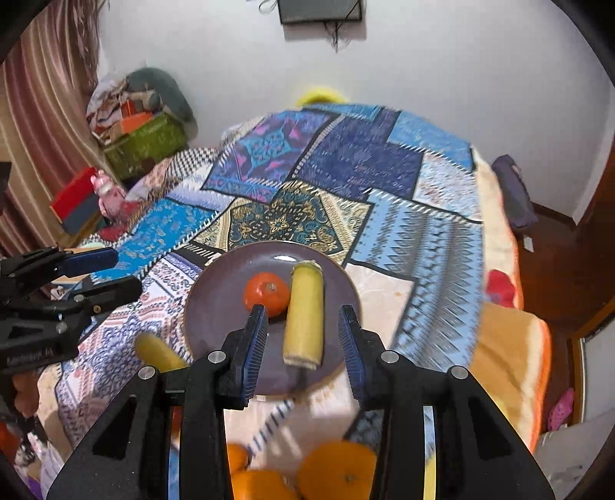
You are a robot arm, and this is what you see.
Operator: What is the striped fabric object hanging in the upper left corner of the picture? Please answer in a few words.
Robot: A brown striped curtain
Operator: Which is closer to where the photo was taken from, the dark purple plate at (219, 304) or the point at (100, 232)?
Robot: dark purple plate at (219, 304)
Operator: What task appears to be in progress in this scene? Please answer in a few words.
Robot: Moving produce items with a gripper
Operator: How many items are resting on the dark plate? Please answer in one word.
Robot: Two
Operator: Range to the red-orange tomato at (267, 292) (millimetres)?
Robot: 224
